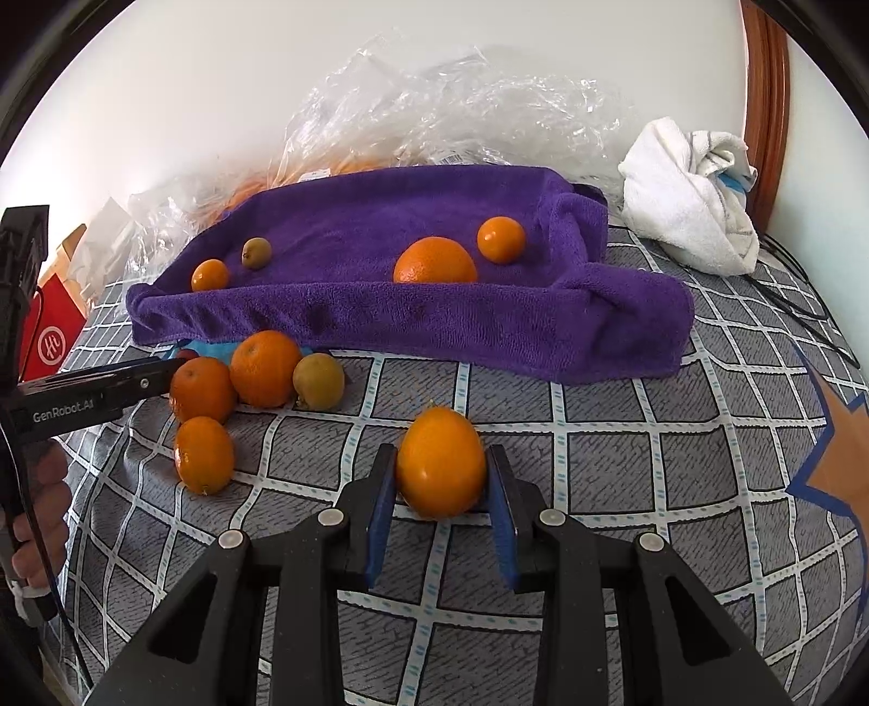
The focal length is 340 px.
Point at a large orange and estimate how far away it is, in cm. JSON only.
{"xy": [441, 459], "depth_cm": 10.1}
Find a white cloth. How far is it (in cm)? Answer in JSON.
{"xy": [677, 202], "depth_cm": 17.6}
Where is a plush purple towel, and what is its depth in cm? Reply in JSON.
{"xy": [559, 315], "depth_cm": 13.2}
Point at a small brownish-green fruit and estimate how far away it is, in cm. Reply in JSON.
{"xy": [318, 376], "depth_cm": 14.0}
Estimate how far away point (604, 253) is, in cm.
18.2
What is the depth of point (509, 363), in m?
0.149
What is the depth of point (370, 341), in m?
0.164
